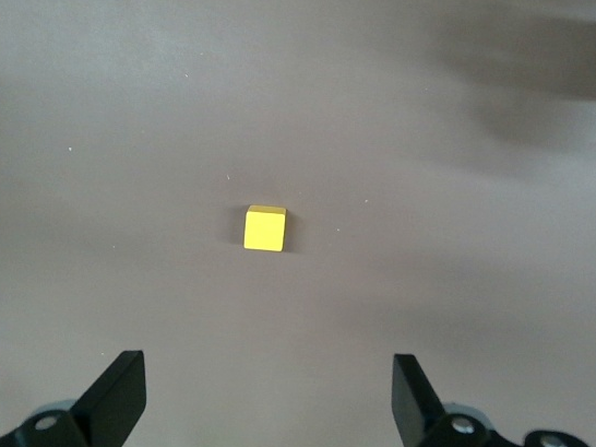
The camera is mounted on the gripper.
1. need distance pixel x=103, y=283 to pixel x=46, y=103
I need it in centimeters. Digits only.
26.3
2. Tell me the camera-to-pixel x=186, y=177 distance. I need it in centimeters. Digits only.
58.2
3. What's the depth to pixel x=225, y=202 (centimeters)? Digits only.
58.8
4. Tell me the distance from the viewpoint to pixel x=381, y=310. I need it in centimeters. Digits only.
61.7
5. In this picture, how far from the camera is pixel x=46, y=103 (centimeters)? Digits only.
56.5
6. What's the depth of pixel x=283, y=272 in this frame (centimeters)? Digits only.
60.9
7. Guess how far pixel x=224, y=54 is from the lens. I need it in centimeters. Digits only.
54.5
